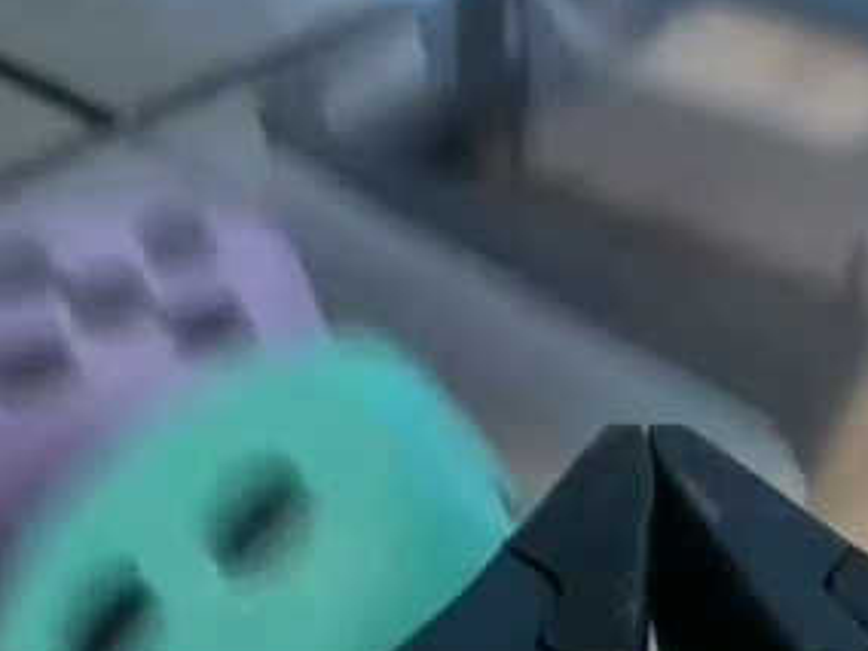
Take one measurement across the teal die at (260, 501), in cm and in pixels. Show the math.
Actual size ≈ 6.9 cm
Endpoints: (56, 501), (505, 501)
Size in pixels = 505 − 56 = 449 px
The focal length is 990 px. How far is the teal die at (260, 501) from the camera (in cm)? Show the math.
Distance = focal length × actual size ÷ size in pixels = 990 × 6.9 ÷ 449 = 15.2 cm
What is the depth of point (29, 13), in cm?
240.3
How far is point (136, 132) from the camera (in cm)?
202.7
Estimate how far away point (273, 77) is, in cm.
225.1
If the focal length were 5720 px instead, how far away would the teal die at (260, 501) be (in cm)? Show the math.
Distance = focal length × actual size ÷ size in pixels = 5720 × 6.9 ÷ 449 = 87.9 cm
